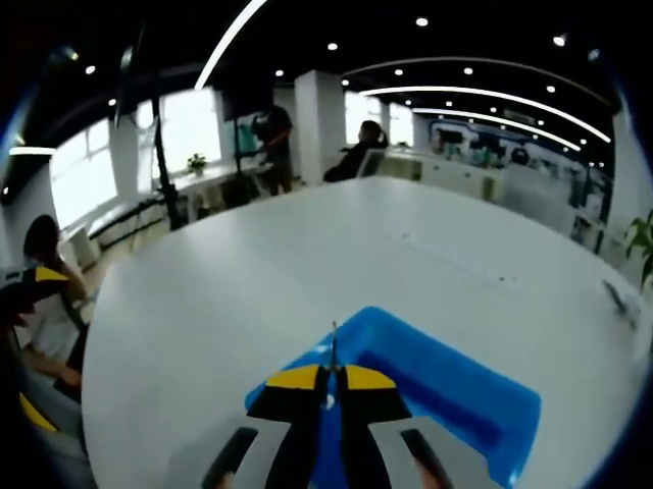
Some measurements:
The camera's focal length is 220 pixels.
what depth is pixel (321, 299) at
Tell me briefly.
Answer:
10.4 inches.
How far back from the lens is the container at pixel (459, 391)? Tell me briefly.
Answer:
Maybe 4.8 inches.
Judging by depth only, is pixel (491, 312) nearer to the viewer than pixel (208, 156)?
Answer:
Yes.
